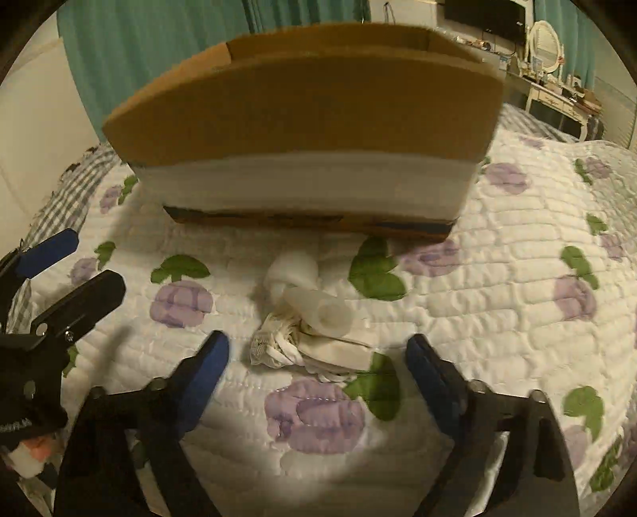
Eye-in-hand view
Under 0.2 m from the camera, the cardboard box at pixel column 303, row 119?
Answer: Yes.
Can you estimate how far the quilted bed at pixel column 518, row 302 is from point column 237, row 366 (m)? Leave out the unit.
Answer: 0.161
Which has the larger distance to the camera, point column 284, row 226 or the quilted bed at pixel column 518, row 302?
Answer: point column 284, row 226
